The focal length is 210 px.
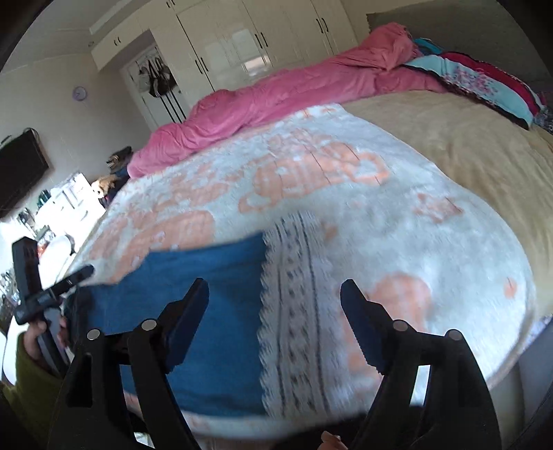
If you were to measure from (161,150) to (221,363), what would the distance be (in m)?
0.919

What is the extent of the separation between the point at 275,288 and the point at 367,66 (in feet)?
3.302

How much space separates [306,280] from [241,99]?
840 millimetres

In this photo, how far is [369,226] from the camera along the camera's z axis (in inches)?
8.53

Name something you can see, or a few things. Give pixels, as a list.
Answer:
- pants (207,311)

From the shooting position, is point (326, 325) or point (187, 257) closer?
point (326, 325)

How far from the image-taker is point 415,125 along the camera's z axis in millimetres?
373

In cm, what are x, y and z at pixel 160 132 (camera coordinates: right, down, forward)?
(-52.0, -43.8, 79.7)

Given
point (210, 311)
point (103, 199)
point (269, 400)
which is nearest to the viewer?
point (269, 400)

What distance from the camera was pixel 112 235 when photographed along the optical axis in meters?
0.524

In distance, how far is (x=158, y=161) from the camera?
0.836 m

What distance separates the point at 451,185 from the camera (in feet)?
0.684

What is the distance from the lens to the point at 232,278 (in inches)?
9.12

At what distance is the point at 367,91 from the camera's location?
646 millimetres

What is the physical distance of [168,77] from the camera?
2.312 meters

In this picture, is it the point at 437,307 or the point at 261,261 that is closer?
the point at 437,307

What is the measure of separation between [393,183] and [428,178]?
0.183ft

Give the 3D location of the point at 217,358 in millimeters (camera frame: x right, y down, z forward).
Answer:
(-55, 124, 171)
